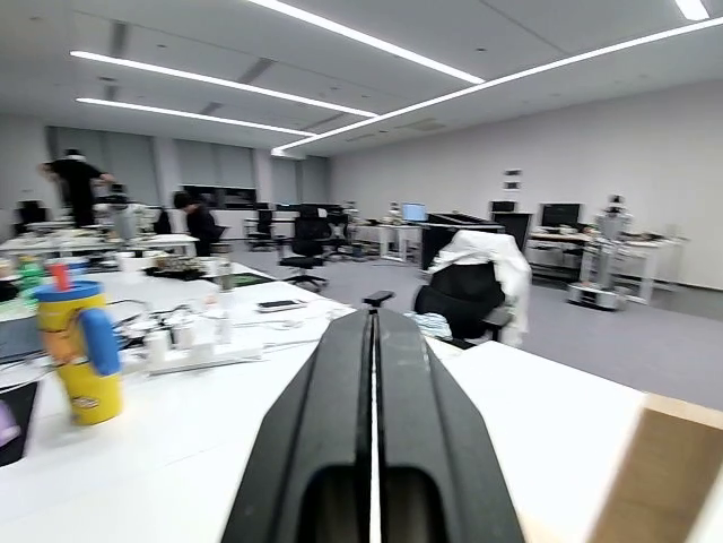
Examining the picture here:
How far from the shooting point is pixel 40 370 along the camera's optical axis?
554 millimetres

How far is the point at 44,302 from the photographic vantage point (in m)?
0.378

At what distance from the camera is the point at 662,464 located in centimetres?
19.2

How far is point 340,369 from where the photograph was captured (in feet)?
0.228

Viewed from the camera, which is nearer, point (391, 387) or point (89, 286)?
point (391, 387)

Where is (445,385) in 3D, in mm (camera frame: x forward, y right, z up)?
(68, 15, -18)

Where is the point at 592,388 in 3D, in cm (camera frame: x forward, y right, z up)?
(55.9, 36.4, -15.0)

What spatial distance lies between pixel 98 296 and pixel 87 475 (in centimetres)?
19.7

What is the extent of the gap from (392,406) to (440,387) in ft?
0.038

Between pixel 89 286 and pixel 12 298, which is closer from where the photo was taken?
pixel 89 286

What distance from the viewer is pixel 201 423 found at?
0.448 m

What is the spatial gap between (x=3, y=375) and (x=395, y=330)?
73.6 cm

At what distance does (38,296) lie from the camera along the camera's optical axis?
0.379 meters

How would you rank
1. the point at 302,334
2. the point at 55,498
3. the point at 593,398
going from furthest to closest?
the point at 302,334 → the point at 593,398 → the point at 55,498

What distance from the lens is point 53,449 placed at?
393 millimetres

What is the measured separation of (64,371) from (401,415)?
19.71 inches

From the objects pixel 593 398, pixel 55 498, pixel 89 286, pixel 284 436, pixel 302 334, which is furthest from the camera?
pixel 302 334

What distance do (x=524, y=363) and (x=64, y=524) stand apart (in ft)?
2.169

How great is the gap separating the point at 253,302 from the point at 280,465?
901mm

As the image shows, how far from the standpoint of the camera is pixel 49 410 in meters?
0.462

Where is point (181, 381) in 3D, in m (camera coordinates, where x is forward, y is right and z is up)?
(0.543, -0.297, -0.135)

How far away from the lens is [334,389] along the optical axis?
6.5 centimetres
